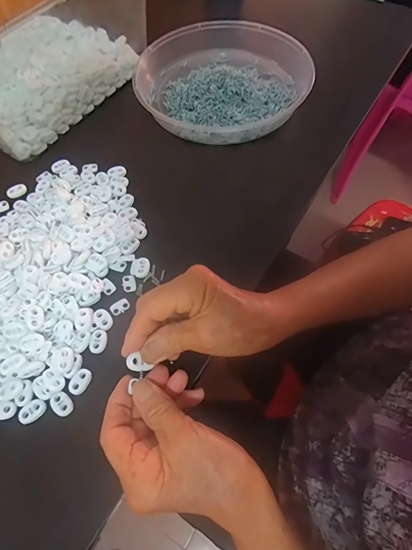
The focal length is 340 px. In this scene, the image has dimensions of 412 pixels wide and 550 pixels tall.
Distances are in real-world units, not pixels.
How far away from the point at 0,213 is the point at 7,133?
0.10 metres

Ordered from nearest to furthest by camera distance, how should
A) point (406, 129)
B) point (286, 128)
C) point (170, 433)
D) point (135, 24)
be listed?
point (170, 433) → point (286, 128) → point (135, 24) → point (406, 129)

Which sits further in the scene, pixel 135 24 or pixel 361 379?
pixel 135 24

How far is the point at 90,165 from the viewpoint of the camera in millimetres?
426

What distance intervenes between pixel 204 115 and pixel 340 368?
14.12 inches

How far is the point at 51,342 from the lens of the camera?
12.29 inches

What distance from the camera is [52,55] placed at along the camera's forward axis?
1.515ft

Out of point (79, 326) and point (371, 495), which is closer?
point (371, 495)

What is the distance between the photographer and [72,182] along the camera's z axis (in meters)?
0.41

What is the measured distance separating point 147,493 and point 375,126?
1.21 meters

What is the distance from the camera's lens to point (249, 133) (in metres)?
0.43

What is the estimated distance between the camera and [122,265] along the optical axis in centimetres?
35.8

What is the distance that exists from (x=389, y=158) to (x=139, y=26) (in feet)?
5.02

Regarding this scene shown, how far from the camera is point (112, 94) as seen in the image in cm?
49.1

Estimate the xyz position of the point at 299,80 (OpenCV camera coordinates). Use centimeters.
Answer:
(13.1, -27.3, 48.0)

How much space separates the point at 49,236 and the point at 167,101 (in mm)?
262

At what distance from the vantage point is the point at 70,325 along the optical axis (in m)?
0.32

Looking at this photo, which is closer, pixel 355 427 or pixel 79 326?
pixel 355 427

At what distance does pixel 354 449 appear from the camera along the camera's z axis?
0.28m

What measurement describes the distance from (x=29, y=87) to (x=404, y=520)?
1.860 feet

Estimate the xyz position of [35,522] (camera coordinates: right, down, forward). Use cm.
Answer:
(-15.6, 22.5, 31.1)

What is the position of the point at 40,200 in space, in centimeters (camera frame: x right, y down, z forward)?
(-19.2, -8.6, 39.5)

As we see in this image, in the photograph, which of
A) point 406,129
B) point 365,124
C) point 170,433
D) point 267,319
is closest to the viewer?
point 170,433
